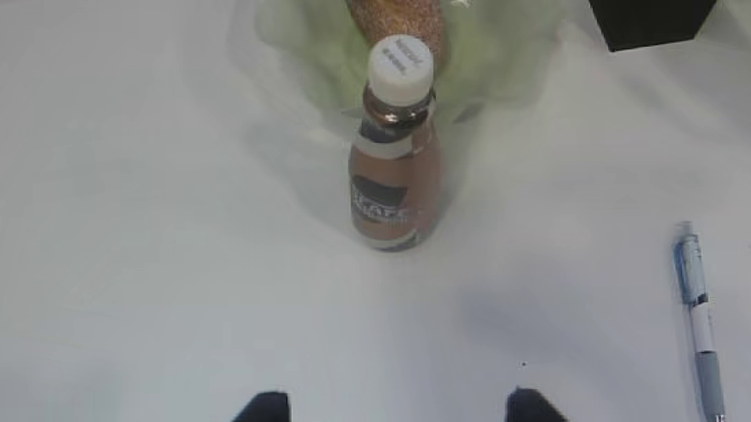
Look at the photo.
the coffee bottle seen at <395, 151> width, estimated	0.047 metres
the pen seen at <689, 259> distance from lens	0.456 metres
